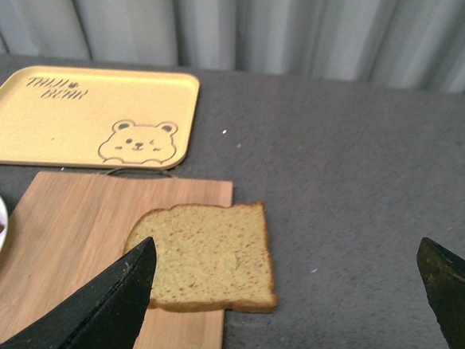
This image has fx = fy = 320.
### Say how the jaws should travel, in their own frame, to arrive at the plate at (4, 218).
Left: 262 millimeters, then down: 127 millimeters, then forward: 176 millimeters.

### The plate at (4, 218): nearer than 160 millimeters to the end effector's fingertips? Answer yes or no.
No.

